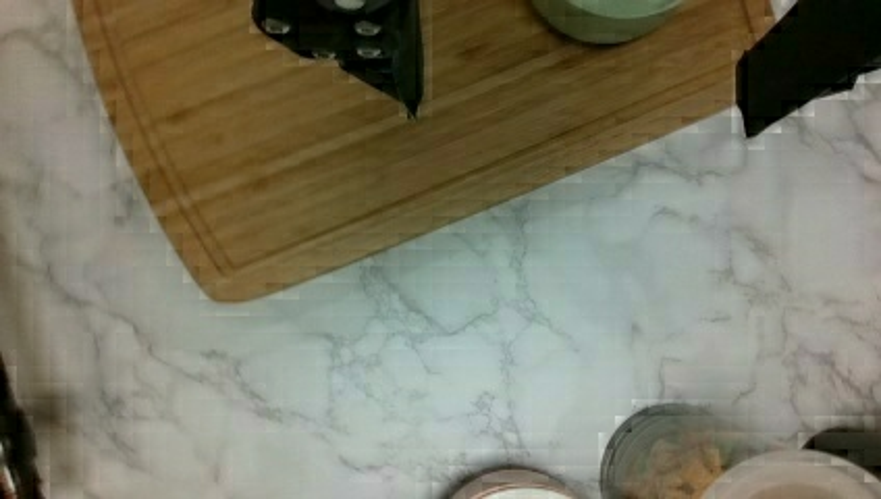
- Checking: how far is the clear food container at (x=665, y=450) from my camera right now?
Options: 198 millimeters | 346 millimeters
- 346 millimeters
